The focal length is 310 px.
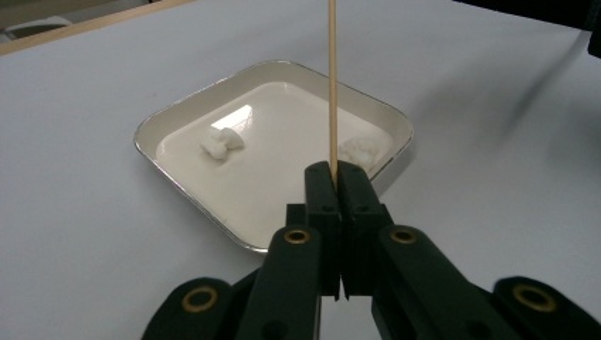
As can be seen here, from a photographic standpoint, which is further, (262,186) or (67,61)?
(67,61)

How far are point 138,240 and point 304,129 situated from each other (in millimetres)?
133

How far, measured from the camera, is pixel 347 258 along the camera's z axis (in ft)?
0.26

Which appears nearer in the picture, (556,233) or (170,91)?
(556,233)

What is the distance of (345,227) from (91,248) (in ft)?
0.51

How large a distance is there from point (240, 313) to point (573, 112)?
0.32m

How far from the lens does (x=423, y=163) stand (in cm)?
21.5

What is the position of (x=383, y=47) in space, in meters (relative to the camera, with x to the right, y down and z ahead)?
(0.091, -0.136, 0.340)

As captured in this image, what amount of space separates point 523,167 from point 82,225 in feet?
0.94

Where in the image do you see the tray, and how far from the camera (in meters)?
[270,182], 0.199 meters

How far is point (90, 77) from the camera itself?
0.29 meters

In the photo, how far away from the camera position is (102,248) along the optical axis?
0.546ft

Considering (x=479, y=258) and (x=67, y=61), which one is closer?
(x=479, y=258)

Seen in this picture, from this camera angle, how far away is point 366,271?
77mm

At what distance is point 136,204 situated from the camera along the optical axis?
18.7 centimetres

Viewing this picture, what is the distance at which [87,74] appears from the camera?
0.949ft

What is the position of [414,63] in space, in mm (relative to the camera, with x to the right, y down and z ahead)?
(117, -110, 315)

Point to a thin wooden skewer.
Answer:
[333,85]

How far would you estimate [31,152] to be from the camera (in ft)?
0.71
